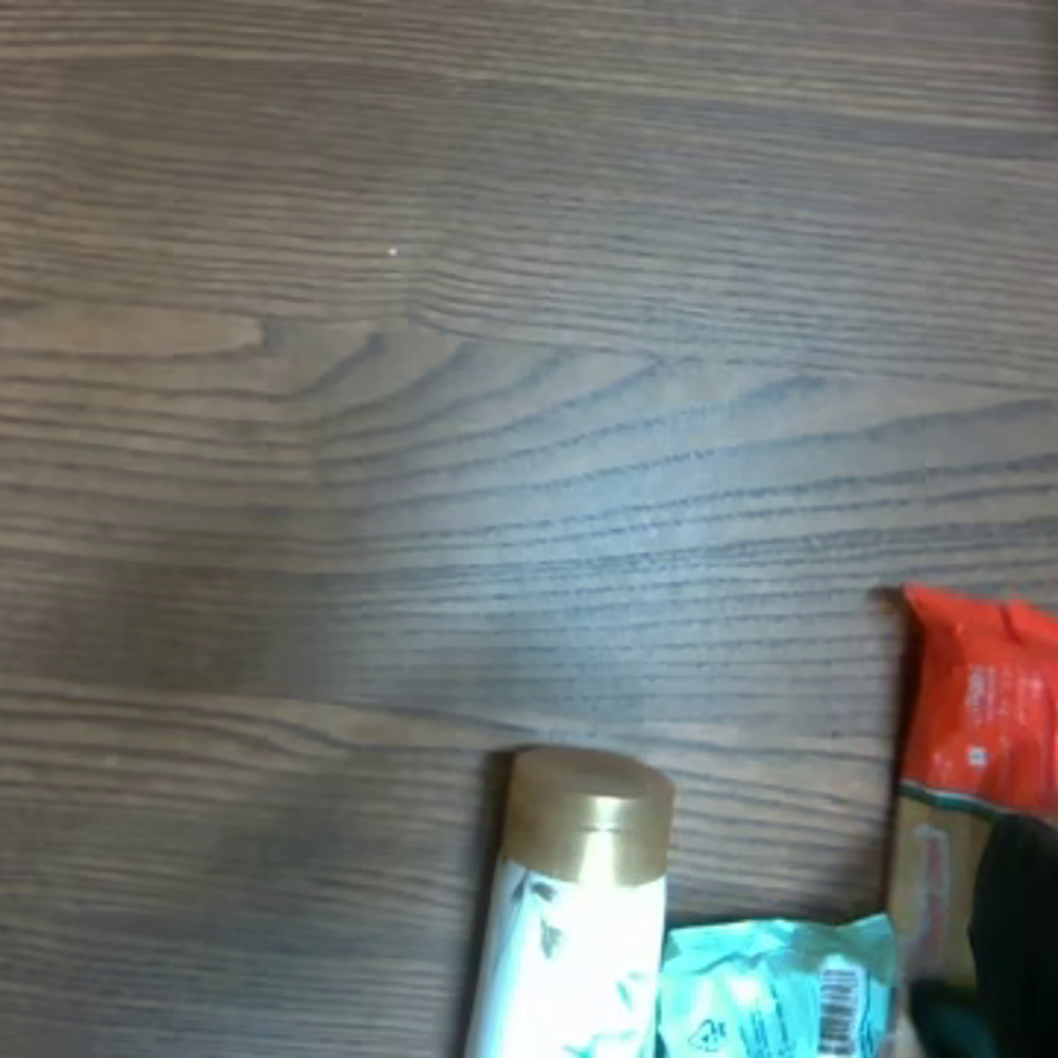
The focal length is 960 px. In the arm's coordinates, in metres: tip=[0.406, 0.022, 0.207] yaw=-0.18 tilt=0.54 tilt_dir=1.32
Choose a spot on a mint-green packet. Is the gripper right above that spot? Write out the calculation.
Mint-green packet: pixel (771, 985)
Where the gripper would land: (425, 691)
Offset right in the image ~ 0.104 m
Offset up in the image ~ -0.084 m
Image right, in the arm's axes = (cos(yaw), sin(yaw)) = (cos(-0.18), sin(-0.18)) = (0.984, -0.179)
Image up, in the arm's axes = (-sin(yaw), cos(yaw)) = (0.179, 0.984)
Move = offset right * image right + offset up * image up = 0.104 * (0.984, -0.179) + (-0.084) * (0.179, 0.984) = (0.087, -0.101) m
Target = tip + move = (0.406, 0.022) + (0.087, -0.101) = (0.493, -0.079) m
Distance to move = sqrt(0.087**2 + (-0.101)**2) = 0.133 m
Lined up (within 0.02 m)? 0.133 >= 0.02, so no
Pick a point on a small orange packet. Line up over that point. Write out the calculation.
Small orange packet: pixel (1047, 733)
Where the gripper would land: (425, 691)
Offset right in the image ~ 0.187 m
Offset up in the image ~ -0.009 m
Image right, in the arm's axes = (cos(yaw), sin(yaw)) = (cos(-0.18), sin(-0.18)) = (0.984, -0.179)
Image up, in the arm's axes = (-sin(yaw), cos(yaw)) = (0.179, 0.984)
Move = offset right * image right + offset up * image up = 0.187 * (0.984, -0.179) + (-0.009) * (0.179, 0.984) = (0.182, -0.042) m
Target = tip + move = (0.406, 0.022) + (0.182, -0.042) = (0.588, -0.020) m
Distance to move = sqrt(0.182**2 + (-0.042)**2) = 0.187 m
Lined up to begin with (within 0.02 m)? 0.187 >= 0.02, so no
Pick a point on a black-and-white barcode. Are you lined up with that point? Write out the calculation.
Black-and-white barcode: pixel (844, 980)
Where the gripper would land: (425, 691)
Offset right in the image ~ 0.127 m
Offset up in the image ~ -0.084 m
Image right, in the arm's axes = (cos(yaw), sin(yaw)) = (cos(-0.18), sin(-0.18)) = (0.984, -0.179)
Image up, in the arm's axes = (-sin(yaw), cos(yaw)) = (0.179, 0.984)
Move = offset right * image right + offset up * image up = 0.127 * (0.984, -0.179) + (-0.084) * (0.179, 0.984) = (0.110, -0.105) m
Target = tip + move = (0.406, 0.022) + (0.110, -0.105) = (0.516, -0.083) m
Distance to move = sqrt(0.110**2 + (-0.105)**2) = 0.152 m
Lined up (within 0.02 m)? 0.152 >= 0.02, so no
